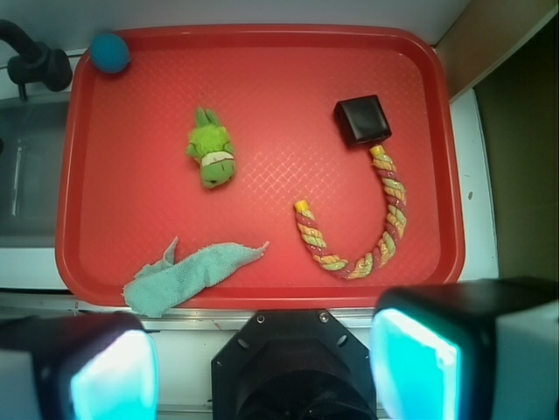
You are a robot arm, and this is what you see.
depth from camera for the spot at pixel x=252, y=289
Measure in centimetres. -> I'd estimate 28.5 centimetres.
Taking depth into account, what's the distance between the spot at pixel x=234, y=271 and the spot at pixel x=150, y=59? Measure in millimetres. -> About 260 millimetres apart.
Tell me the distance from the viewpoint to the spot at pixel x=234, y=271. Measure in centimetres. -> Somewhere near 28.2 centimetres.
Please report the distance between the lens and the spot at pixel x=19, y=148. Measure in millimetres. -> Roughly 318 millimetres.
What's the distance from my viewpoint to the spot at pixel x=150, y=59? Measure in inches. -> Around 12.7 inches.
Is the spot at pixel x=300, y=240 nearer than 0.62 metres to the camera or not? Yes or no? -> Yes
